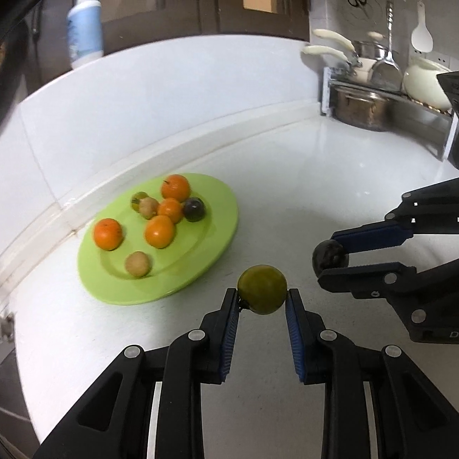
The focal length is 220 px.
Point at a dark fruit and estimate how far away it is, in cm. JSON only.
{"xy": [330, 257], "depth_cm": 13.9}
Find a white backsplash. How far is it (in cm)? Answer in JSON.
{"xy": [158, 105], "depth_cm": 28.5}
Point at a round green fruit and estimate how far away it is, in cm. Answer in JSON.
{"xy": [262, 288], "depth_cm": 11.3}
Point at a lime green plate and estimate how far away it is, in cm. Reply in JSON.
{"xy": [208, 257], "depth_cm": 19.7}
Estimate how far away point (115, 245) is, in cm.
22.0
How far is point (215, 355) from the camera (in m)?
0.071
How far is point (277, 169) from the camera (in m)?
0.341
